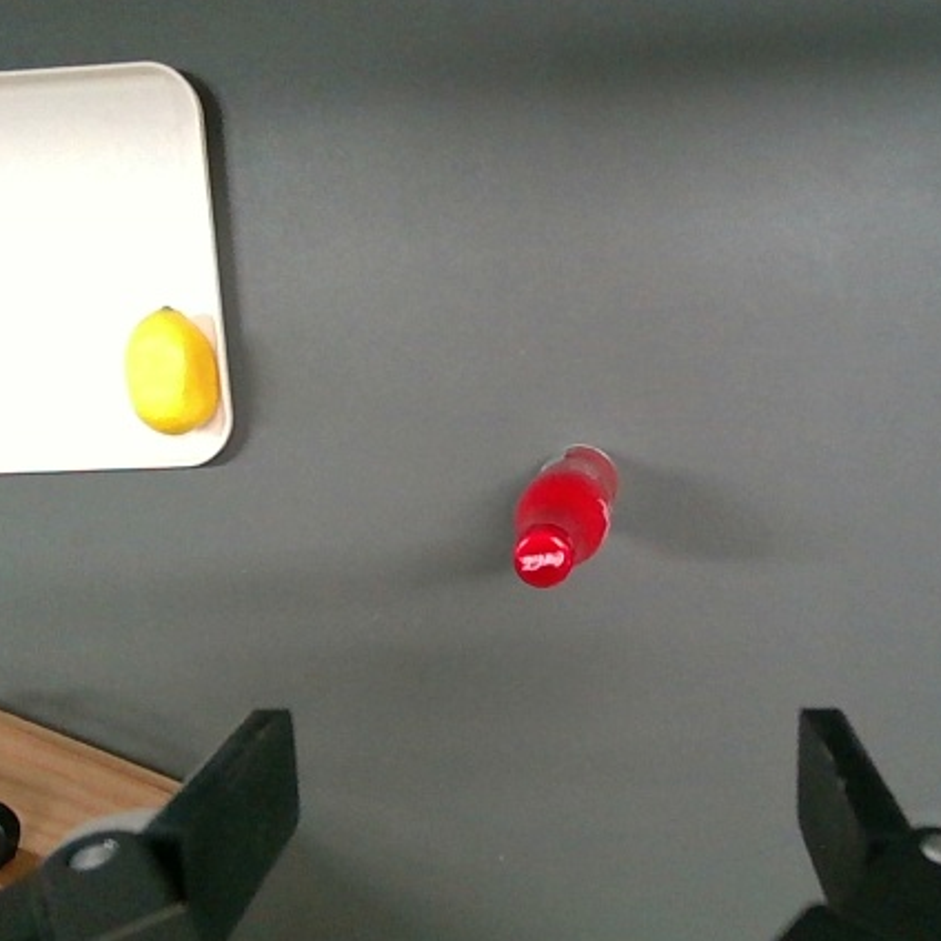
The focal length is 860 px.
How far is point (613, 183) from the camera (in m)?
0.558
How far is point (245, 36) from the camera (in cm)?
55.8
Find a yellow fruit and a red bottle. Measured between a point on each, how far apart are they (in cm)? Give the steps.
Yellow fruit: at (174, 387), depth ≈ 54.9 cm
Red bottle: at (564, 509), depth ≈ 43.8 cm
Difference across the image ≈ 26.4 cm
Depth difference = 54.9 - 43.8 = 11.1 cm
Total distance = sqrt(difference across the image^2 + depth difference^2) = sqrt(26.4^2 + 11.1^2) = 28.6 cm
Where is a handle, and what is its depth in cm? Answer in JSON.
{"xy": [1, 824], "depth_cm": 50.0}
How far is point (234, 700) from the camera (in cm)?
62.3
